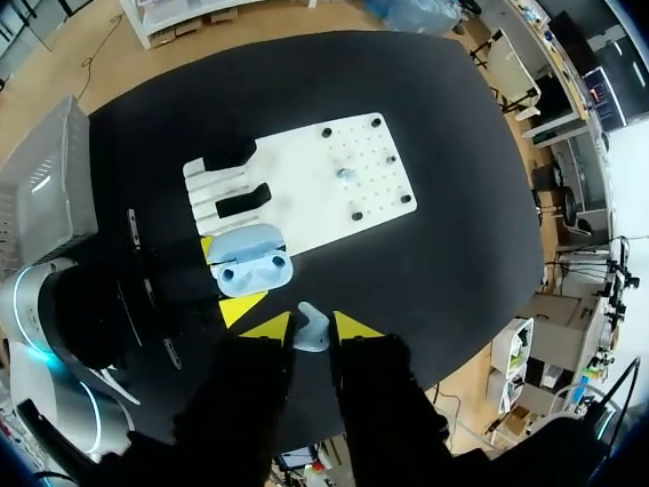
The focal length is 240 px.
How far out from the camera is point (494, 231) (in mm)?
383

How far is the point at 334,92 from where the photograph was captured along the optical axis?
31.5 cm

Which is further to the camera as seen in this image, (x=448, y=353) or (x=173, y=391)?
(x=448, y=353)

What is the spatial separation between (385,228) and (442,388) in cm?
139.2

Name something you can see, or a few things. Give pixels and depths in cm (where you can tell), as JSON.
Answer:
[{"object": "case", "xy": [250, 262], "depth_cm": 14.7}, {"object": "small light blue earbud", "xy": [310, 332]}]

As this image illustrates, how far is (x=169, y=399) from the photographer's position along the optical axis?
0.262 m

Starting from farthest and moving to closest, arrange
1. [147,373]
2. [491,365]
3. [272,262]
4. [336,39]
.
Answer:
[491,365]
[336,39]
[147,373]
[272,262]

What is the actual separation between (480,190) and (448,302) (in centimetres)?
21.3

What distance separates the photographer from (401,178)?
1.084 feet

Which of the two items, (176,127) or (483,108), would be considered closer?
(176,127)

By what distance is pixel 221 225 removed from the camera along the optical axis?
278 mm

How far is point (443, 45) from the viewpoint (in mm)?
371

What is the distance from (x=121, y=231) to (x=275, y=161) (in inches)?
9.64

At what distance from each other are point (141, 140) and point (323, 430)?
535mm

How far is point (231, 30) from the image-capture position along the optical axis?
3.115 ft

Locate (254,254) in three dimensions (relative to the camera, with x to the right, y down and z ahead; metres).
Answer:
(-0.044, 0.007, 0.146)

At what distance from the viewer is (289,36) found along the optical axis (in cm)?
102.5

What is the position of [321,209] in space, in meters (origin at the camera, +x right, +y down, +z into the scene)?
(-0.004, -0.043, 0.305)
